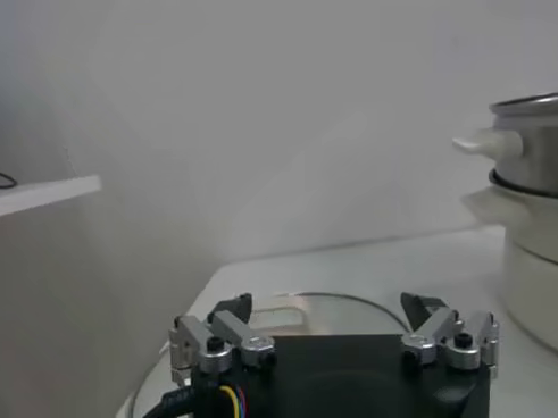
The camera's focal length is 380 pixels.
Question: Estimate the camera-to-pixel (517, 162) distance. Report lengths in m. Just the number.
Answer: 0.305

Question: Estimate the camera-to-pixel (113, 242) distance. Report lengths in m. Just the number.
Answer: 0.735

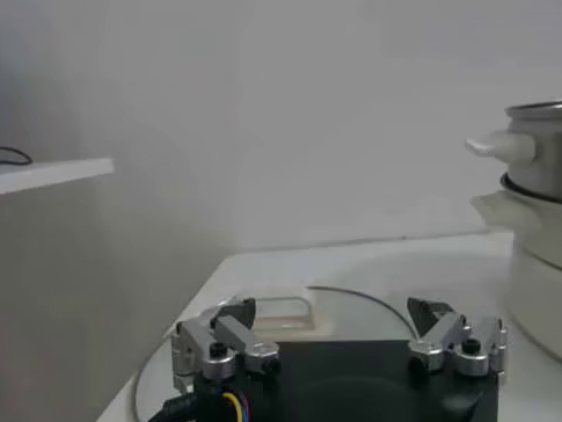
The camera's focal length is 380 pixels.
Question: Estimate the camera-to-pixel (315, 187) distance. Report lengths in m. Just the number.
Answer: 0.683

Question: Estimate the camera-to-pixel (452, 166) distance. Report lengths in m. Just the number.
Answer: 0.639

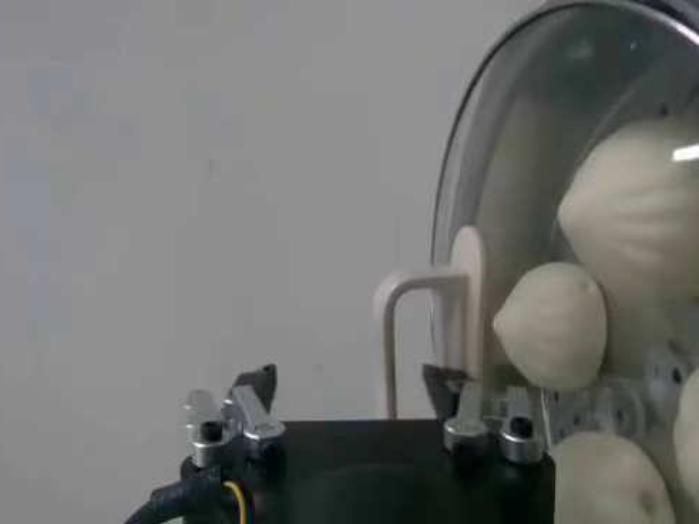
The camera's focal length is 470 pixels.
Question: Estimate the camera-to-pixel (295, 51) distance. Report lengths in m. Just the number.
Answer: 0.535

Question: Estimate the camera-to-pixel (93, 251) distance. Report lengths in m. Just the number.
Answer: 0.531

